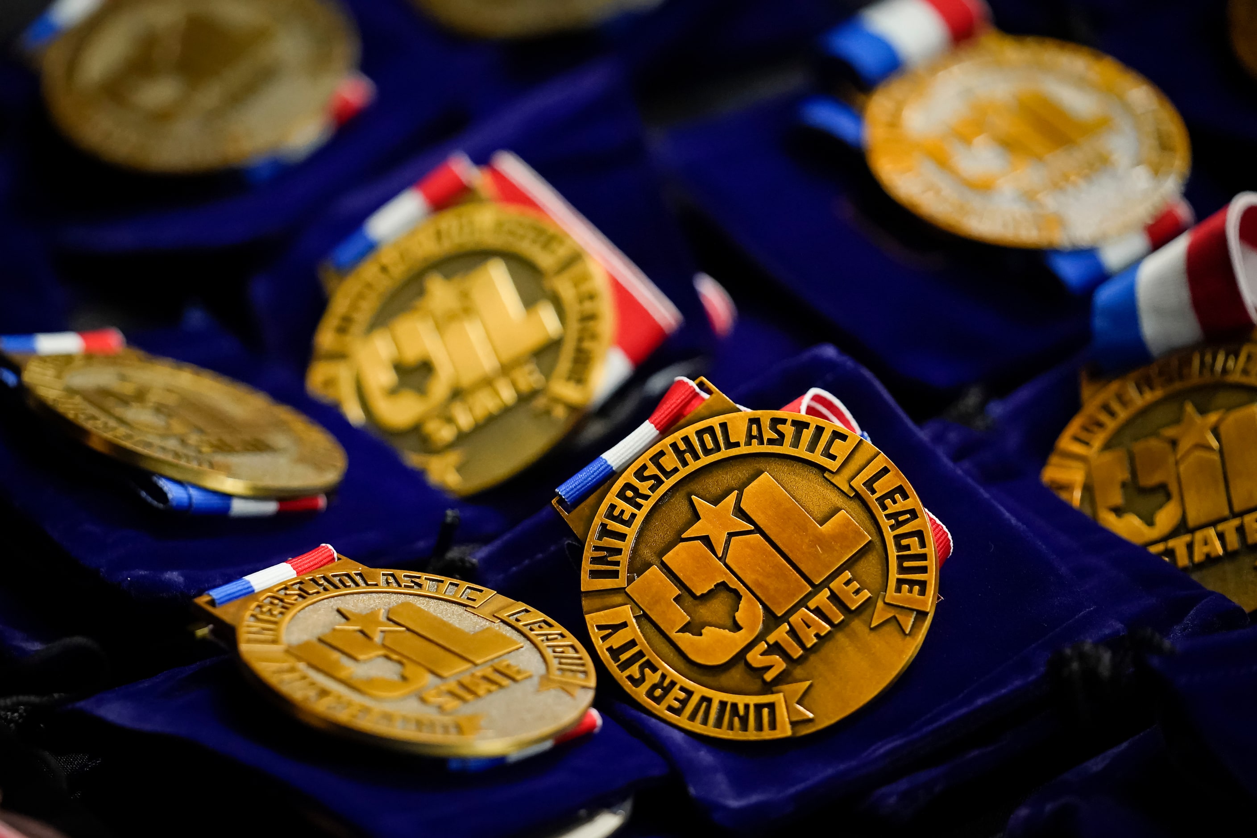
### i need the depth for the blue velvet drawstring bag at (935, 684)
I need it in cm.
31.8 centimetres

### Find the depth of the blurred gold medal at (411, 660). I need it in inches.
12.1 inches

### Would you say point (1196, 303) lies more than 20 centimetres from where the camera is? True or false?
true

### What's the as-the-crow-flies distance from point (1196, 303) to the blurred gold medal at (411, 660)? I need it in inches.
6.9 inches

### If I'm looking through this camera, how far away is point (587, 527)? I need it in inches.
12.9 inches

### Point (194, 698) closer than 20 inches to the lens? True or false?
true

